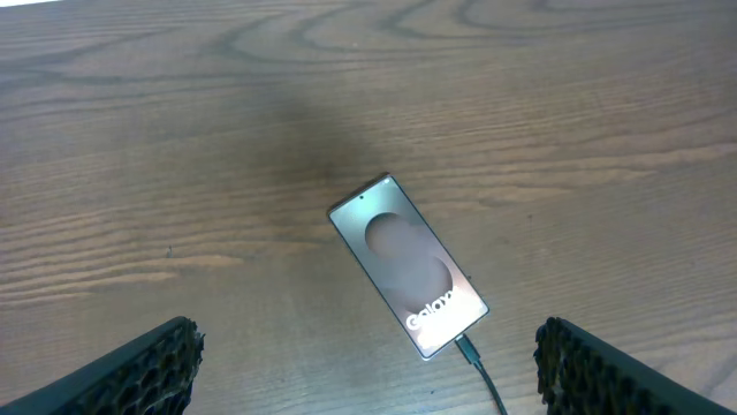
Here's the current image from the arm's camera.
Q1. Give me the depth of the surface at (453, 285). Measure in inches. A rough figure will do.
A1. 14 in

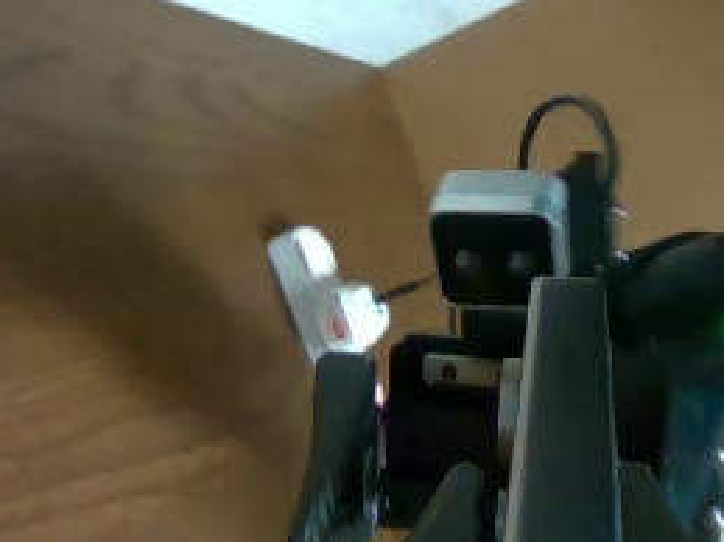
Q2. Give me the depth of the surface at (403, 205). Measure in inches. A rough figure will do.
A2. 43 in

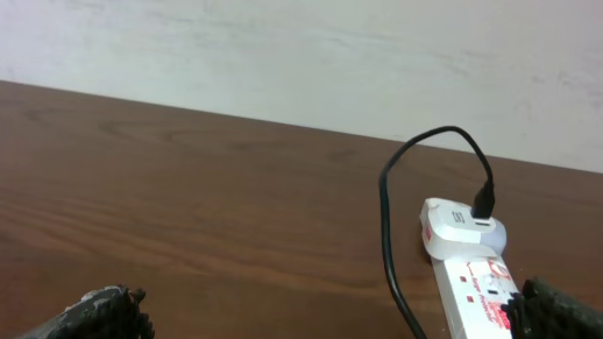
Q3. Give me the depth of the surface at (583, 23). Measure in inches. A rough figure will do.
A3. 20 in

